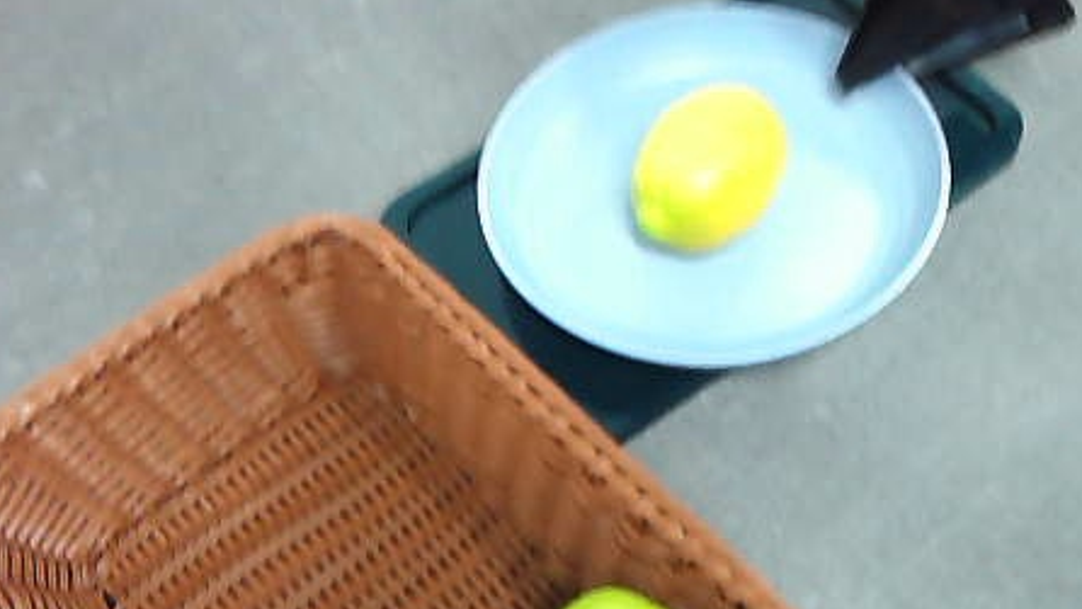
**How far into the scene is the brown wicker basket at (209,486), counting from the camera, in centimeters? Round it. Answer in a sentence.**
Measured from the camera, the brown wicker basket at (209,486) is 43 cm away.

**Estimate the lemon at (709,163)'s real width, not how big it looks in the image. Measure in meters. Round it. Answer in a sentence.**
A gripper closing on the lemon at (709,163) needs an opening of about 0.06 m.

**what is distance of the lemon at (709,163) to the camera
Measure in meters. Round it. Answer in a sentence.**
The camera is separated from the lemon at (709,163) by 0.44 m.

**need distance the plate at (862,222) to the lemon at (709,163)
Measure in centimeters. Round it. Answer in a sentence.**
The vector from the plate at (862,222) to the lemon at (709,163) has a length of 8 cm.

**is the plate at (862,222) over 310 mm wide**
No

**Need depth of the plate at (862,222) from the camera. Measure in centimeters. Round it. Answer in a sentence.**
In camera coordinates, the plate at (862,222) has a depth of 48 cm.

